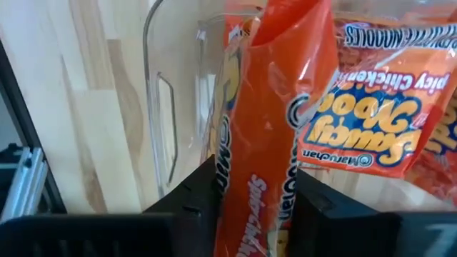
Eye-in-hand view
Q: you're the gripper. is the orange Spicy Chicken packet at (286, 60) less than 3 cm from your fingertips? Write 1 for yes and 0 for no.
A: 0
